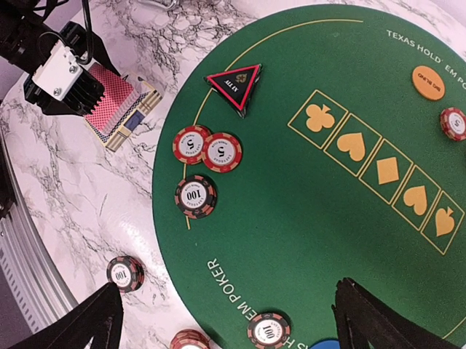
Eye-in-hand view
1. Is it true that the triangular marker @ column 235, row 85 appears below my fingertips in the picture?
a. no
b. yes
a.
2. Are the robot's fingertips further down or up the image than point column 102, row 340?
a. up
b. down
a.
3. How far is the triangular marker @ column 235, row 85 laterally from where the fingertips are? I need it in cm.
0.9 centimetres right
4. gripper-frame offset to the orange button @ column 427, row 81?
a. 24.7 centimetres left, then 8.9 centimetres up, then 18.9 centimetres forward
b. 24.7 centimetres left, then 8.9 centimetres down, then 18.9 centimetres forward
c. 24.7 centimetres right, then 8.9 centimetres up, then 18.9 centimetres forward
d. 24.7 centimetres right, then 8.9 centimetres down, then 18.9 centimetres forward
c.
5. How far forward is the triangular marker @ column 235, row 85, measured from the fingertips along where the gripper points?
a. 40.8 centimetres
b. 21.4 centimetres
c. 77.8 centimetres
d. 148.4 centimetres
b.
